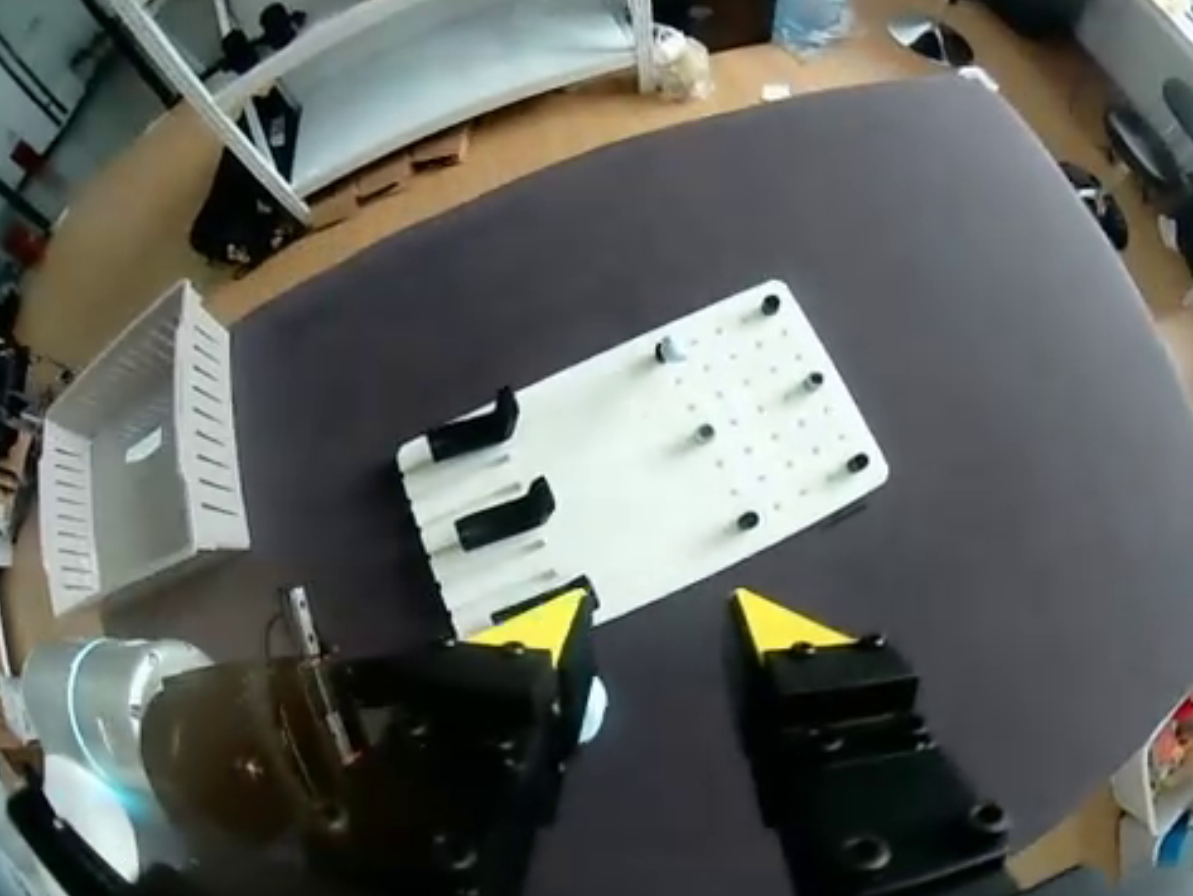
I need the width of the white board at pixel (651,498).
(1) 41 mm
(2) 80 mm
(3) 157 mm
(4) 21 mm
-> 3
Estimate how far from the lens the white board at pixel (651,498) is.
(1) 1566 mm
(2) 550 mm
(3) 326 mm
(4) 928 mm
-> 3
